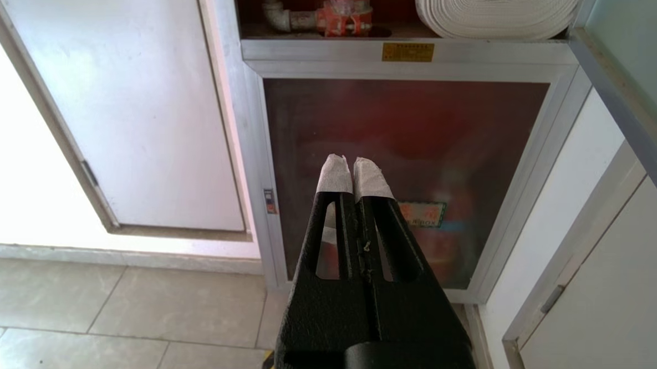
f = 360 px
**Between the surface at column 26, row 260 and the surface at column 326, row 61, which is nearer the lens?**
the surface at column 326, row 61

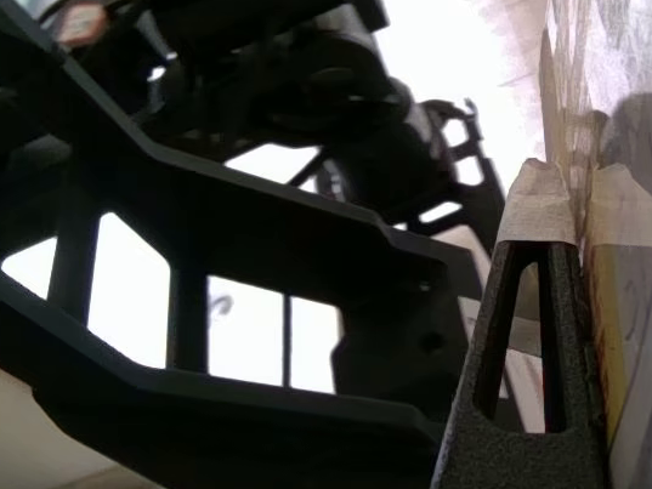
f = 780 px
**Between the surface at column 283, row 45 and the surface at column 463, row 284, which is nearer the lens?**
the surface at column 463, row 284

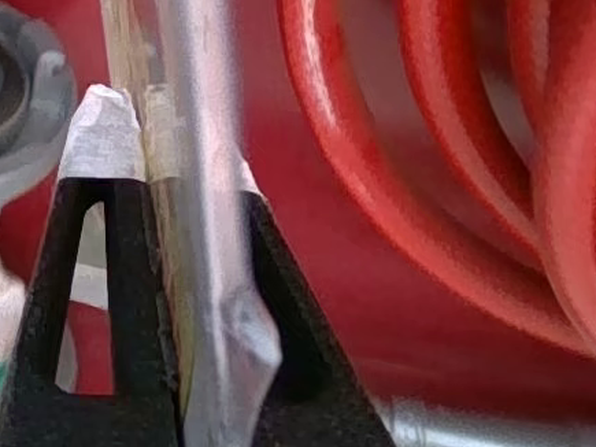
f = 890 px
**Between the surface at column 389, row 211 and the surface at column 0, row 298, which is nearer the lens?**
the surface at column 389, row 211

